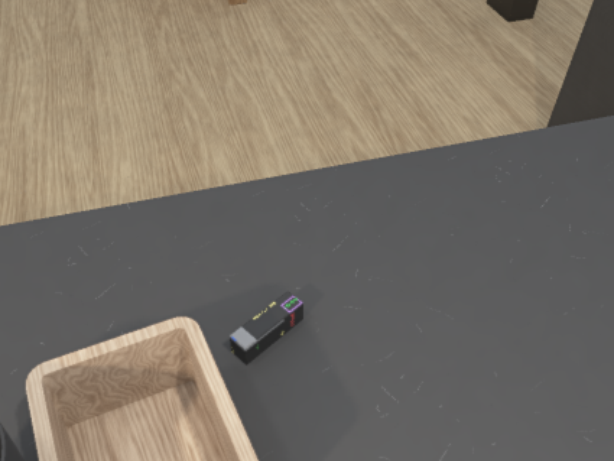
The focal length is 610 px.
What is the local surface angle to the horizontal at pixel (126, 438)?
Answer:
around 0°
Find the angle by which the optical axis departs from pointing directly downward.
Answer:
around 45°
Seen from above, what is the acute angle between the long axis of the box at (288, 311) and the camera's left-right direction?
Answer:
around 46°
